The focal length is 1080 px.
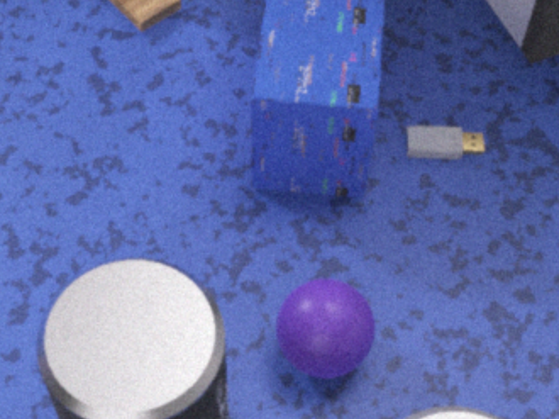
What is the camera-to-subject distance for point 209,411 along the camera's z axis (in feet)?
1.402

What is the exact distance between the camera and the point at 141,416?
399 millimetres

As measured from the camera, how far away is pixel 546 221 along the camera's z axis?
581mm

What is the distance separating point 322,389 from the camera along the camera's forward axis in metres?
0.524

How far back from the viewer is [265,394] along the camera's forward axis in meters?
0.522
